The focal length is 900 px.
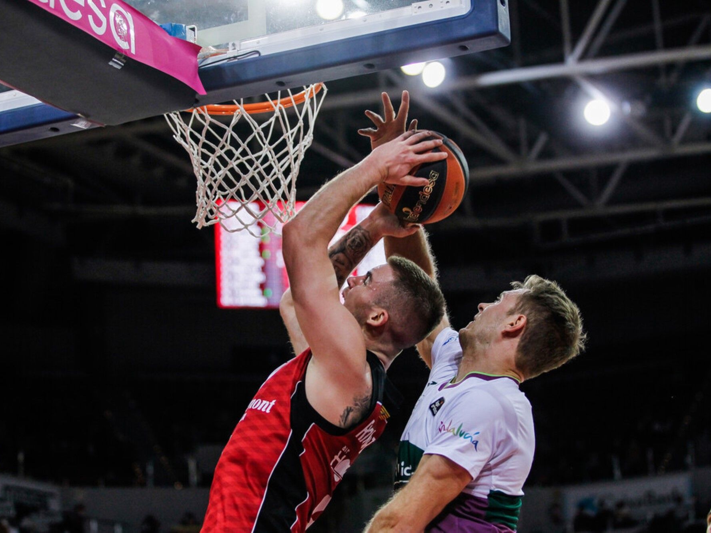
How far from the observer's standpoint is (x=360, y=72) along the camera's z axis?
9.44 feet

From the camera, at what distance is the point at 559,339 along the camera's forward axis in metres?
2.81

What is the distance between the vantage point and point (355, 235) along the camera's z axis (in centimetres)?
317

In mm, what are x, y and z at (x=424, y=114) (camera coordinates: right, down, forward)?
(943, -2077, 12402)

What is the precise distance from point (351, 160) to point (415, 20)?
9879 mm

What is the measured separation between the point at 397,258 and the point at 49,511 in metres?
10.2

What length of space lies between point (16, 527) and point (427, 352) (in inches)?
330

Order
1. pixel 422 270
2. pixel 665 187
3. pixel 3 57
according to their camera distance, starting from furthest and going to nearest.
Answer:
pixel 665 187 > pixel 422 270 > pixel 3 57

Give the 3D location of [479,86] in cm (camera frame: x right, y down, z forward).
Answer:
(140, -201, 1015)

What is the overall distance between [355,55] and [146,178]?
39.3 feet

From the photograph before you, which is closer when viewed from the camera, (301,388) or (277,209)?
(301,388)

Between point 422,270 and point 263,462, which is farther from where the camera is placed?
point 422,270

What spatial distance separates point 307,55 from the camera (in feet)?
9.35

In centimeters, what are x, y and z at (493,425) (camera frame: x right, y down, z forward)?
(39, 45, 256)

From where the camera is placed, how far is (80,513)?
1153 cm

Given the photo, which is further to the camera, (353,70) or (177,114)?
(177,114)

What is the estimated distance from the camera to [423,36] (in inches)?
107

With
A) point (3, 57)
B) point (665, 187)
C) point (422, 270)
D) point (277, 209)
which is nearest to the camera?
point (3, 57)

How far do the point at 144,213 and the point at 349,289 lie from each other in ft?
37.7

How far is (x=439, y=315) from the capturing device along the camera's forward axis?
116 inches

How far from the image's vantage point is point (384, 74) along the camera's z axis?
10.4 meters

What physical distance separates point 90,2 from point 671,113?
10.4 m

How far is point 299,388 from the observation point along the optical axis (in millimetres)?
2753
